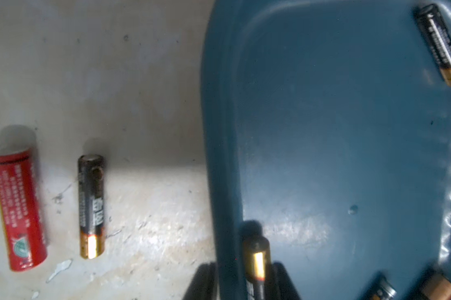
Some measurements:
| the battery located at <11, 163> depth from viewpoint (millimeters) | 106 |
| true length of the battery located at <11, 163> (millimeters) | 49 |
